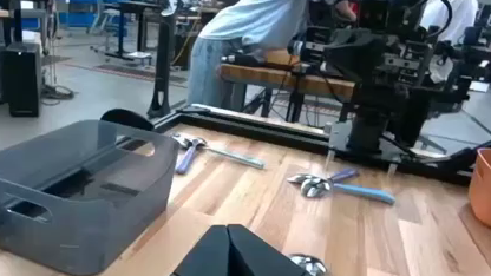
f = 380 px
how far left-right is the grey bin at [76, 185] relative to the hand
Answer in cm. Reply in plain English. Approximately 16.3 centimetres to the left.
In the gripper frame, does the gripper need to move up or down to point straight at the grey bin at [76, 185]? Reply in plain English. You'd move down.
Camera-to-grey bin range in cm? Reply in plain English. 48.7 centimetres from the camera.
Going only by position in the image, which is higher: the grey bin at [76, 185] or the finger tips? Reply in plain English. In the image, the grey bin at [76, 185] appears higher than the finger tips.
